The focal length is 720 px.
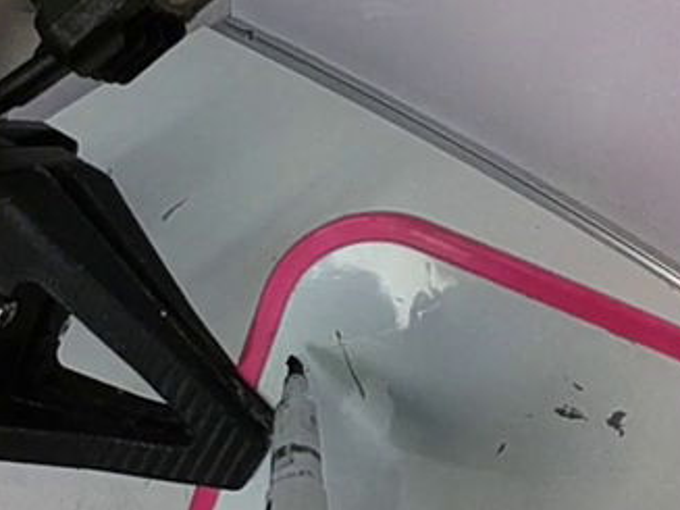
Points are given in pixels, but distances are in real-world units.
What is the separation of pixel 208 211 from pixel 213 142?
75 millimetres

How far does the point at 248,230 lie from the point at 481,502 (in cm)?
36.8

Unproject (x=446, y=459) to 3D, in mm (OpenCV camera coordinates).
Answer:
(23, 43, 145)

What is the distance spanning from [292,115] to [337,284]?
45.5 centimetres

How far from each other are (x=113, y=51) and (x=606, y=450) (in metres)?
0.13

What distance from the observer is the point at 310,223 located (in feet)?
1.65

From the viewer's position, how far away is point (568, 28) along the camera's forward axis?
0.49m

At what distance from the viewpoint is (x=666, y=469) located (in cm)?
13.5

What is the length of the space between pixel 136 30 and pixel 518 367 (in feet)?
0.35

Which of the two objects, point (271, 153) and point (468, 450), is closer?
point (468, 450)

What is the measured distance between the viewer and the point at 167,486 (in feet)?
1.20

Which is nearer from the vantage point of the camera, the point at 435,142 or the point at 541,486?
the point at 541,486

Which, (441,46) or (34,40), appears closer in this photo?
(34,40)

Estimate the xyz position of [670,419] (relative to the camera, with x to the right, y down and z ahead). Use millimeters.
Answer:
(68, 33, 133)

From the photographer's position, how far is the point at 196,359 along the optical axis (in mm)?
145

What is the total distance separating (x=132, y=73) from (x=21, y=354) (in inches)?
2.76

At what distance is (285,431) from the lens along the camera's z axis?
117mm

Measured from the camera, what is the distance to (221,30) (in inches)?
26.90

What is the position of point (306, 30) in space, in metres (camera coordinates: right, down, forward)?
(-0.030, -0.215, 0.663)

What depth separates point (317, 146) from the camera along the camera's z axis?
1.838 feet

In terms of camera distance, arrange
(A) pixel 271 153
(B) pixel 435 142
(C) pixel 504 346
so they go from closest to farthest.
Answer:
(C) pixel 504 346
(A) pixel 271 153
(B) pixel 435 142

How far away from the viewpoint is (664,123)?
1.590 feet

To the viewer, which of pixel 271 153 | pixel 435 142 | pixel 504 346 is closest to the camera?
pixel 504 346
